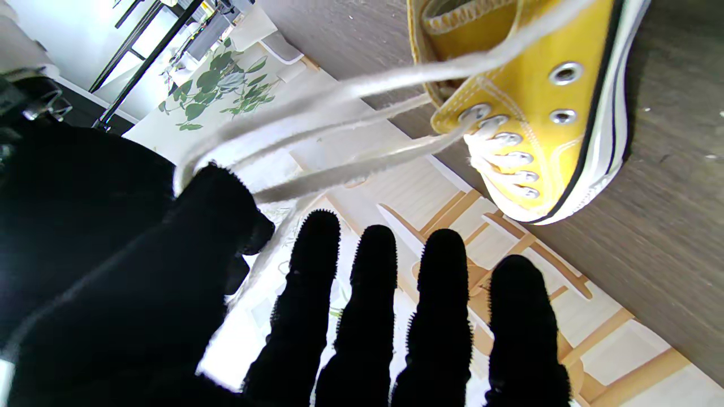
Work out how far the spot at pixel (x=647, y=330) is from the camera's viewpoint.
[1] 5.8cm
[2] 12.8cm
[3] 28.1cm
3

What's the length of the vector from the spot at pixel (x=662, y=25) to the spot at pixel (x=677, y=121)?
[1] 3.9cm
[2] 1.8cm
1

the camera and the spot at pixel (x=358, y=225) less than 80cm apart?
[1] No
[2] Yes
2

